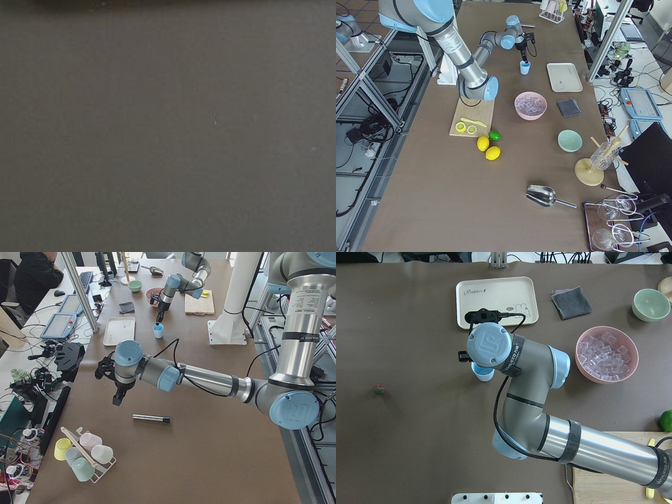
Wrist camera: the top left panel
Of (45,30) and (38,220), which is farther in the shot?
(45,30)

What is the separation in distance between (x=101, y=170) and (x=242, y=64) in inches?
3.43

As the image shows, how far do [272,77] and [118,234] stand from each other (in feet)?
0.348

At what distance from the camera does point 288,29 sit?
308 millimetres

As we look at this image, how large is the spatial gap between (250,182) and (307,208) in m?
0.027

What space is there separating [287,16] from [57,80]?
0.398 ft

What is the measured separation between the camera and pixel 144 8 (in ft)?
1.023

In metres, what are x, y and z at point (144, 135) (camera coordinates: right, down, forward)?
(-0.011, 0.004, 0.294)

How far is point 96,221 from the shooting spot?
0.927 feet

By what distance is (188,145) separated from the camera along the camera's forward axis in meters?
0.292

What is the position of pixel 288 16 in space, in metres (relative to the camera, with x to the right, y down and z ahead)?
(0.061, -0.056, 0.310)

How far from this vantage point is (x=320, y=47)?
0.305 metres

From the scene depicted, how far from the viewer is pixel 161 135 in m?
0.294

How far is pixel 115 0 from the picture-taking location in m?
0.313

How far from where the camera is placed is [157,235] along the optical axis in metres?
0.281

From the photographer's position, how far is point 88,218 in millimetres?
283

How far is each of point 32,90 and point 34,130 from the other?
0.021 m

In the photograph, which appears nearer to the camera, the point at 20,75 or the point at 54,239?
the point at 54,239

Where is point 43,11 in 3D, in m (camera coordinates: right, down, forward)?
(-0.066, -0.061, 0.312)

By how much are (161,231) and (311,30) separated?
0.125 meters
